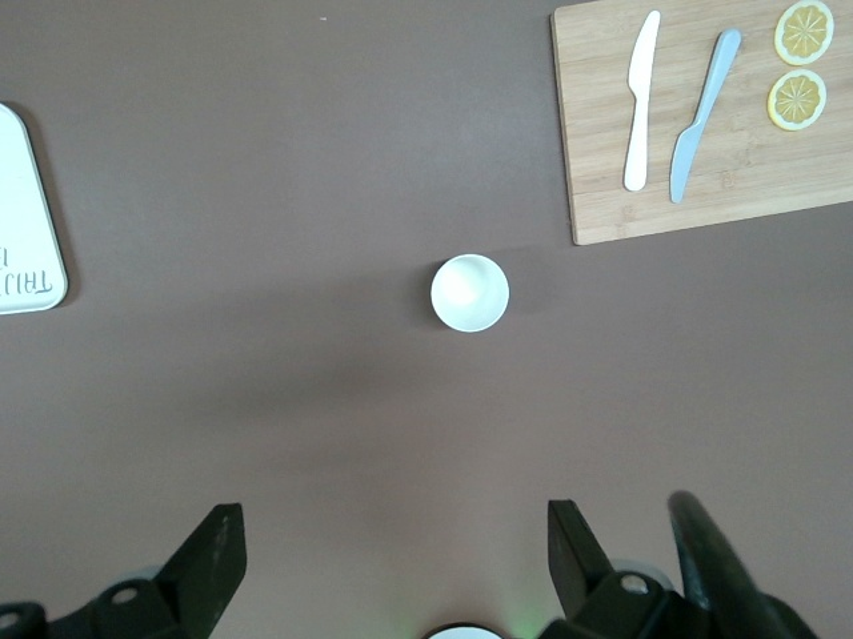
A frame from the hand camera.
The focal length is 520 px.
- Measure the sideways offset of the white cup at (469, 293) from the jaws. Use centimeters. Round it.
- About 6 cm to the right.
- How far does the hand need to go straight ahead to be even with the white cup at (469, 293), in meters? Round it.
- 0.41 m from the fingertips.
